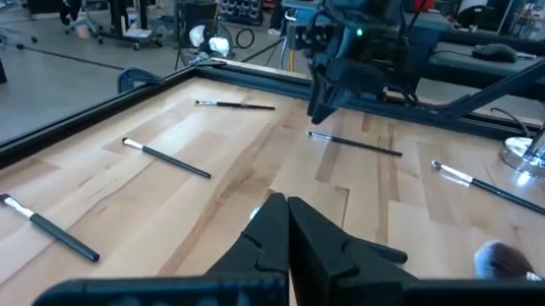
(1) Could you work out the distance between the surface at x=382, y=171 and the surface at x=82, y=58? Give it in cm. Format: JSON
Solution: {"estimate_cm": 386.1}
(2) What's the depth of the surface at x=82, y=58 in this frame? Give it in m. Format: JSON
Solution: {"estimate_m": 3.442}
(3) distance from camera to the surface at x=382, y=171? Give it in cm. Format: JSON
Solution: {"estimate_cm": 43.7}
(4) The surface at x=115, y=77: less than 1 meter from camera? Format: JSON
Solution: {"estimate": false}
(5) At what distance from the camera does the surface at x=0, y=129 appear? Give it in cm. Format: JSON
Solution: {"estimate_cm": 199.3}
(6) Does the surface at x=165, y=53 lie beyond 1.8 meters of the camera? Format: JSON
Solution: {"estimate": true}
